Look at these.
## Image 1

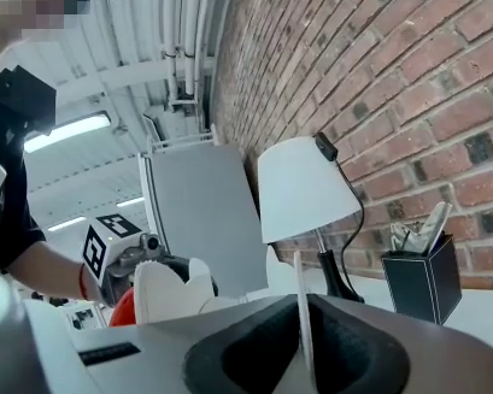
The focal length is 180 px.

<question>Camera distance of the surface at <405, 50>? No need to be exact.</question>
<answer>About 19 cm.</answer>
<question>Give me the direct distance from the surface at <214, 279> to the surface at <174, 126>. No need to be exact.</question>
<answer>About 222 cm.</answer>
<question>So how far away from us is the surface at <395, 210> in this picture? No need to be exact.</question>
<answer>About 29 cm.</answer>
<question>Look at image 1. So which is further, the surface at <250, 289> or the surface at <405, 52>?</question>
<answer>The surface at <250, 289>.</answer>
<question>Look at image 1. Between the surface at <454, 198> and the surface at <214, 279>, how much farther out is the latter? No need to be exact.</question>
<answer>About 73 cm.</answer>
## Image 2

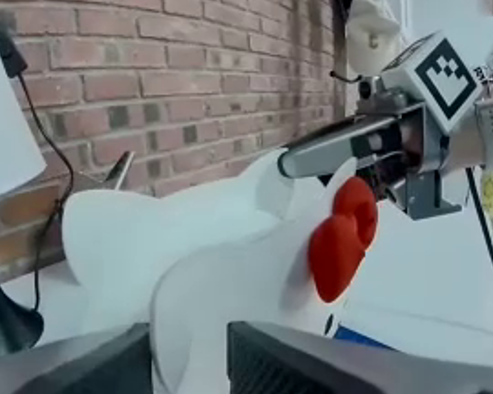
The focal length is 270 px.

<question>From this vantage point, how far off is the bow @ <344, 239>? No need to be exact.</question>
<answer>About 16 cm.</answer>
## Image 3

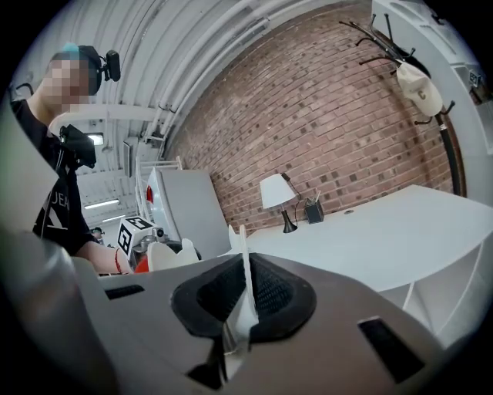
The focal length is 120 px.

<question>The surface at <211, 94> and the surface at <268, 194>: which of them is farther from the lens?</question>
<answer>The surface at <211, 94>.</answer>
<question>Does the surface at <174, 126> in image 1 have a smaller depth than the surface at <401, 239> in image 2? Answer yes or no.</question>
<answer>No.</answer>
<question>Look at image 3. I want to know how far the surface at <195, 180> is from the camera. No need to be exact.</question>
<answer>About 107 cm.</answer>
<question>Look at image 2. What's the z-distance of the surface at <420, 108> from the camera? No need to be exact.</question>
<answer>About 21 cm.</answer>
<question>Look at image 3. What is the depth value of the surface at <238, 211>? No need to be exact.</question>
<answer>About 116 cm.</answer>
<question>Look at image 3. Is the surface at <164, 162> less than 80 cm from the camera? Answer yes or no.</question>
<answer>No.</answer>
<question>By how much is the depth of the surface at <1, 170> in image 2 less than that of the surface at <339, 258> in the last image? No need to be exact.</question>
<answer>14 cm.</answer>
